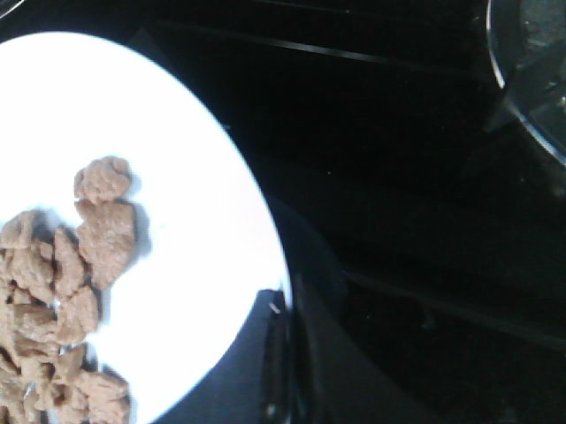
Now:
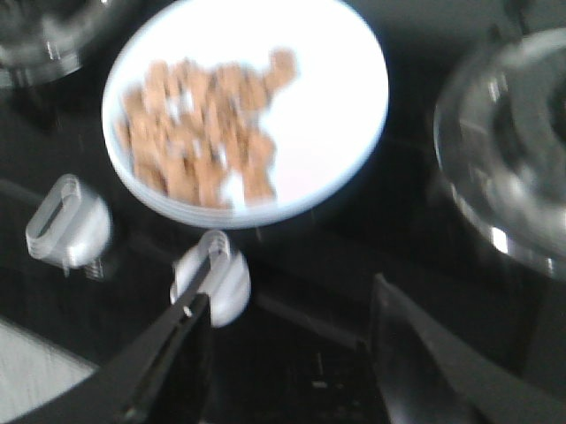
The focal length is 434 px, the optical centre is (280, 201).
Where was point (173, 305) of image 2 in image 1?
on the gripper
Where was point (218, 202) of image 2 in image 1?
hidden
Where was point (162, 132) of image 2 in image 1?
hidden
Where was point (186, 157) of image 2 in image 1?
hidden
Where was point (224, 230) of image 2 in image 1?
hidden
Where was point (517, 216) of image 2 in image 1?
out of view
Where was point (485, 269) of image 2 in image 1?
out of view
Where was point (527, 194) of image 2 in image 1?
out of view
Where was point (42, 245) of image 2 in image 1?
out of view
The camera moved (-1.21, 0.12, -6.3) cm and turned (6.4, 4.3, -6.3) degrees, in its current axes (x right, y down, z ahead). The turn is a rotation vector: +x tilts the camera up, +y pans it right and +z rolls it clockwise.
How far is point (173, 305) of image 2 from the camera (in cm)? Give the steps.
Same point in image 1: it moves with the camera, so can't triangulate
Depth by eye ≈ 10.3 cm
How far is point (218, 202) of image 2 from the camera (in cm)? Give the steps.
Same point in image 1: hidden, so can't triangulate
Depth by eye ≈ 27.4 cm
